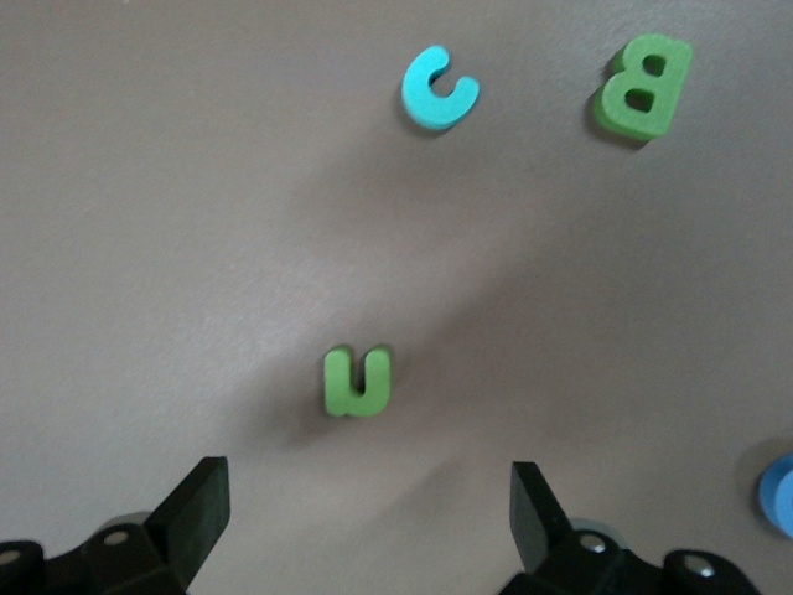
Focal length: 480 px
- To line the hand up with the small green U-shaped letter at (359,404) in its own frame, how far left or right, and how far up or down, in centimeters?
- left 0.4 cm; up 2.5 cm
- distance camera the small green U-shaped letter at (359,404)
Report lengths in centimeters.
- approximately 17.3 cm
